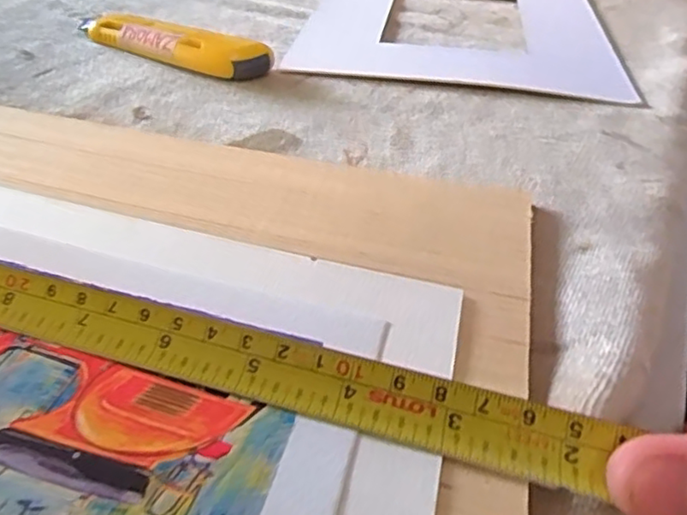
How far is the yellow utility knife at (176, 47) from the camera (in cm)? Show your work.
Edge pixels: (78, 27), (273, 66)
Physical size parallel to the image plane ≈ 11.8 cm
Size in the image = √((273 − 78)² + (66 − 27)²) = 199 px
Focal length ≈ 630 px
Depth = focal length × physical size ÷ size in the image = 630 × 11.8 ÷ 199 = 37.4 cm
